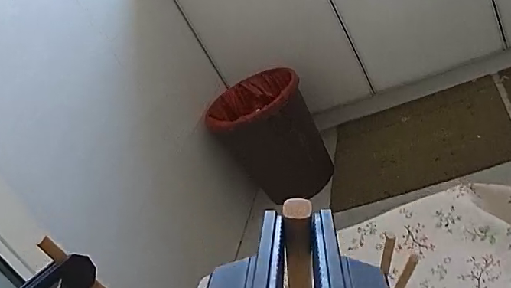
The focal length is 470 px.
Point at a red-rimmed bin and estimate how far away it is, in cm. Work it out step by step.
Pixel: (262, 121)
Endpoints: (232, 155), (314, 122)
Span in the image = sqrt((314 - 232)^2 + (155 - 122)^2) = 88 px
True span: about 22.4 cm
Distance = focal length * true span / span in the image = 470 * 22.4 / 88 = 119.6 cm
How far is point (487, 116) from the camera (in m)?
1.172
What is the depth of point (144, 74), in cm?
107.3
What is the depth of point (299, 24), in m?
1.268
